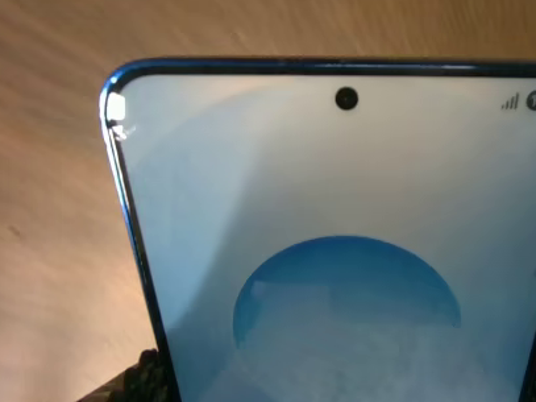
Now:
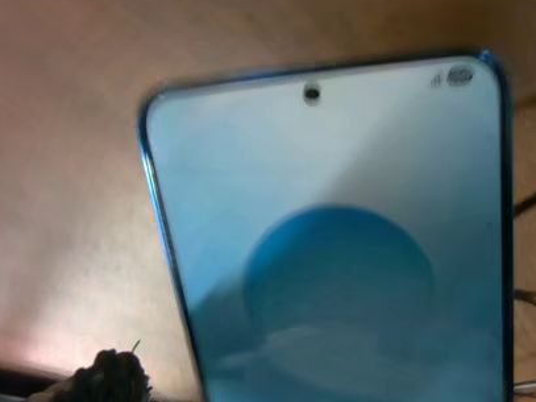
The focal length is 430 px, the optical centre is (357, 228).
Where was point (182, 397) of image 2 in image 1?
out of view
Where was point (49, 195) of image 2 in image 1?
[89, 309]
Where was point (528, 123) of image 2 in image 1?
hidden
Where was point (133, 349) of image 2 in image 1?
out of view
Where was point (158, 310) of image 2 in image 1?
hidden
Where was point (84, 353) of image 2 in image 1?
out of view
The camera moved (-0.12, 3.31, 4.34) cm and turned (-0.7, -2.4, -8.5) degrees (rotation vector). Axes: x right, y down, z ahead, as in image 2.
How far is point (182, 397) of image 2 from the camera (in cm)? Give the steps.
Match in image 1: out of view, so can't triangulate
Depth: about 40.3 cm
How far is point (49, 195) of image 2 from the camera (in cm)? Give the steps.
Match in image 1: (89, 309)
Lens distortion: small
Without the rotation = (89, 309) rotated by (0.7, 2.4, 8.5) degrees = (105, 264)
Parallax in y = 264 - 195 = 69 px
Pixels from centre = 264 - 228 = 36 px
Depth = (focal length * move down - pixels from centre * move ahead) / parallax = (430 * 3.31 - 36 * 4.34) / 69 = (1423.3 - 156.24) / 69 = 1267.06 / 69 = 18.4 cm
